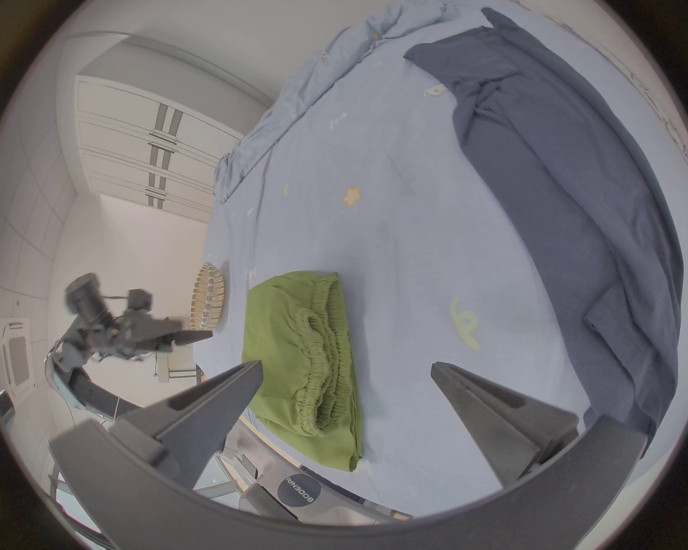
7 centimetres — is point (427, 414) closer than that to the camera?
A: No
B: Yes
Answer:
A
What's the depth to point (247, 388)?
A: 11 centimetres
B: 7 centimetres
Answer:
B
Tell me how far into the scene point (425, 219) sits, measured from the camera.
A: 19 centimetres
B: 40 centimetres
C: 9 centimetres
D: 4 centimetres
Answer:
A
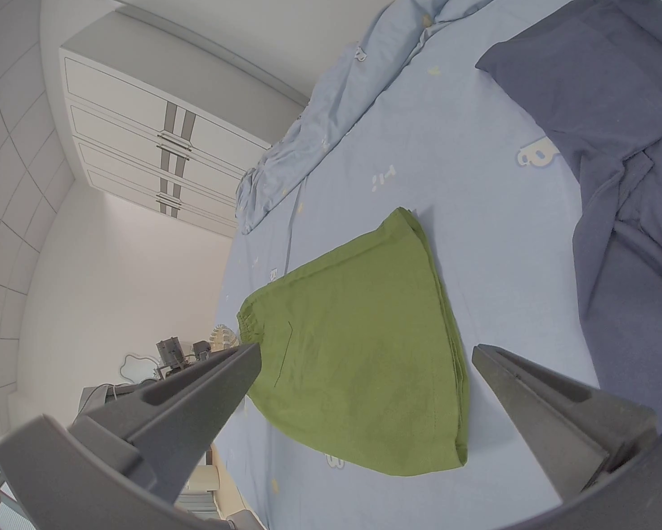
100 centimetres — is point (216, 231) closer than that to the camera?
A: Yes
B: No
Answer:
B
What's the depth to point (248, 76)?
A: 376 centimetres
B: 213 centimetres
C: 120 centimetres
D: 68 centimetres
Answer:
C
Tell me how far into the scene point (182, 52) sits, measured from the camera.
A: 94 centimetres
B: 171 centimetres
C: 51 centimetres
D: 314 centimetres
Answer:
A
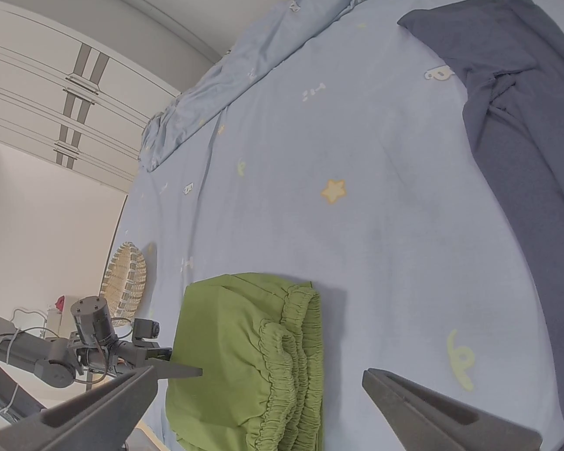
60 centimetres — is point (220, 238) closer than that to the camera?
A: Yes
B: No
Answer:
A
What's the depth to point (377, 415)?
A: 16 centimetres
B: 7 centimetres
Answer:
A
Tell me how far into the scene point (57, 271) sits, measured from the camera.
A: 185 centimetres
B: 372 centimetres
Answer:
A
